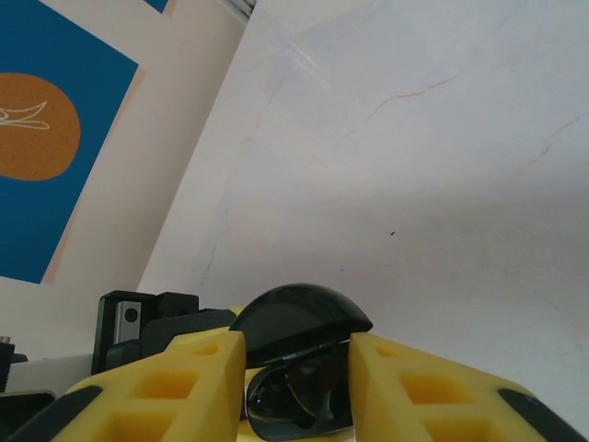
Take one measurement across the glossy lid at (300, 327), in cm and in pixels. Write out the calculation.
Physical span ≈ 1.9 cm
Edges: (286, 286), (310, 352)
Span in the image = √((310 − 286)² + (352 − 286)²) = 70 px
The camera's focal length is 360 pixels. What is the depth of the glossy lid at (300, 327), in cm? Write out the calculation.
Depth = focal length × physical span / span in the image = 360 × 1.9 / 70 = 9.8 cm
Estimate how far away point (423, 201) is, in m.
0.284
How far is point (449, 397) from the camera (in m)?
0.068
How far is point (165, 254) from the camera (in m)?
0.587
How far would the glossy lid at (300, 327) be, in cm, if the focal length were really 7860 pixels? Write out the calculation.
Depth = focal length × physical span / span in the image = 7860 × 1.9 / 70 = 213.3 cm
